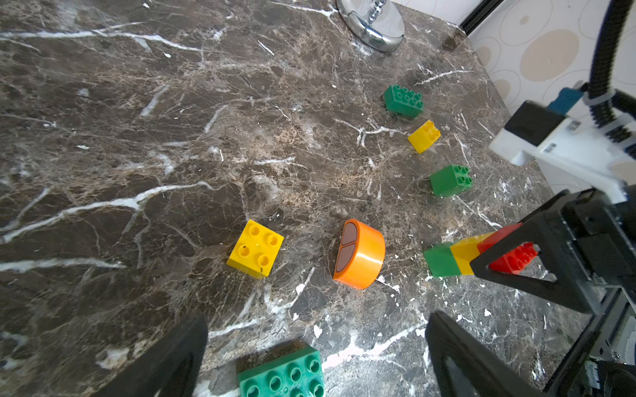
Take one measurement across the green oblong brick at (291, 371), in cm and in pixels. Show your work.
True span: about 6.2 cm
Edges: (242, 371), (322, 371)
Apparent span = 322 - 242 = 80 px
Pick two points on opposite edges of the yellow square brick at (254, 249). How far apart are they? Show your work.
True span: about 3.1 cm
Edges: (238, 241), (275, 260)
Apparent span = sqrt((275 - 238)^2 + (260 - 241)^2) = 42 px
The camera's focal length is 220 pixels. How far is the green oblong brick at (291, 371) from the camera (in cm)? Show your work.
Distance = focal length * true span / apparent span = 220 * 6.2 / 80 = 17.1 cm
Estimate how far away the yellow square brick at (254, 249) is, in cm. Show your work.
Distance = focal length * true span / apparent span = 220 * 3.1 / 42 = 16.2 cm
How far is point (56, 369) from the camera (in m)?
0.136
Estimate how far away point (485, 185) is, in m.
0.411
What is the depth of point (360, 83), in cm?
35.5
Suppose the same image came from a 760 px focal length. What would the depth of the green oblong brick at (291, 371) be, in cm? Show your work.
Distance = focal length * true span / apparent span = 760 * 6.2 / 80 = 58.9 cm
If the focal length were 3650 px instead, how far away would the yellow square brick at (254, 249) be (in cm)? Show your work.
Distance = focal length * true span / apparent span = 3650 * 3.1 / 42 = 269.4 cm
